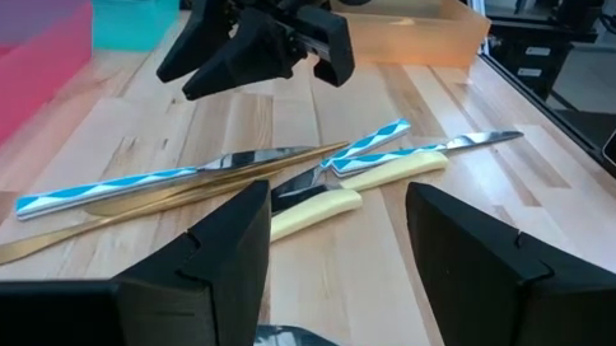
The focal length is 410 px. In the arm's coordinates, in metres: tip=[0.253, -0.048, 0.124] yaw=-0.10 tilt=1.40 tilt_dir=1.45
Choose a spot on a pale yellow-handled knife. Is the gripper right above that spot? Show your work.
Pale yellow-handled knife: pixel (379, 169)
Spot straight below the gripper: below the image
Error right in the image ≈ 0.069 m
Error up in the image ≈ 0.188 m
Image right, in the arm's axes = (cos(yaw), sin(yaw)) = (cos(-0.10), sin(-0.10)) = (0.995, -0.100)
Image up, in the arm's axes = (-sin(yaw), cos(yaw)) = (0.100, 0.995)
Move = error right × image right + error up × image up = 0.069 × (0.995, -0.100) + 0.188 × (0.100, 0.995) = (0.087, 0.180) m
New position = tip + move = (0.253, -0.048) + (0.087, 0.180) = (0.340, 0.132) m
Distance to move = √(0.087² + 0.180²) = 0.200 m
Lined up (within 0.02 m)? 0.200 ≥ 0.02, so no
